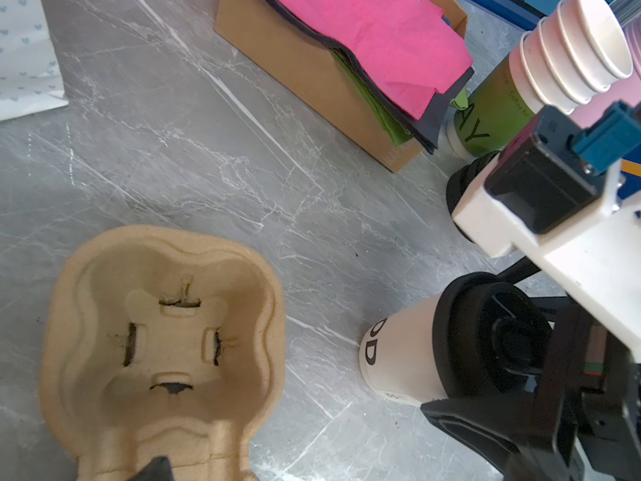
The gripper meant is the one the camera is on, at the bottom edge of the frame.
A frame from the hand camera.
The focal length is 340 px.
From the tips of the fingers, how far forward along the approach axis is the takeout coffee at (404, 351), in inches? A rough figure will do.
5
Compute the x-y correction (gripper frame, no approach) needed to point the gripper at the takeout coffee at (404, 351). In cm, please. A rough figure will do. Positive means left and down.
-5, 6
